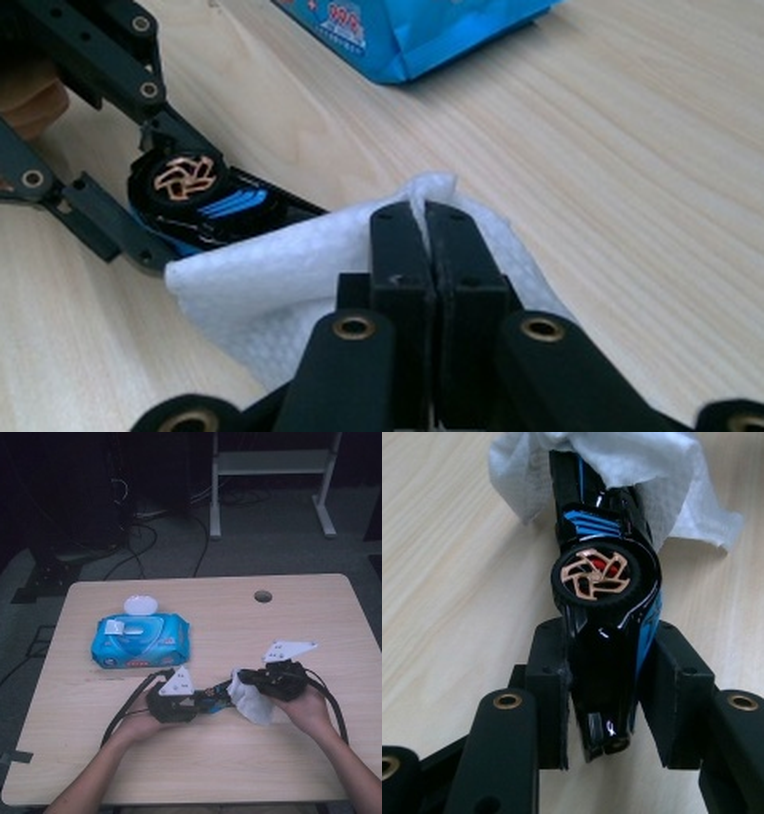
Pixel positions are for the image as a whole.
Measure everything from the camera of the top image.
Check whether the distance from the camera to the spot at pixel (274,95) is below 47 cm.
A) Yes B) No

A) Yes

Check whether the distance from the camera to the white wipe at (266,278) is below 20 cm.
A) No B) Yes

B) Yes

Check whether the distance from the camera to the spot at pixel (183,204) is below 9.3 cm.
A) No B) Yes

A) No

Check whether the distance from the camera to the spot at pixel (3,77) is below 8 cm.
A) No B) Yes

A) No

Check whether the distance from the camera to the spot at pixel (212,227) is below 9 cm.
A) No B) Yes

A) No

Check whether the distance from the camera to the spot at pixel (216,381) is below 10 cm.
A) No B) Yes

A) No

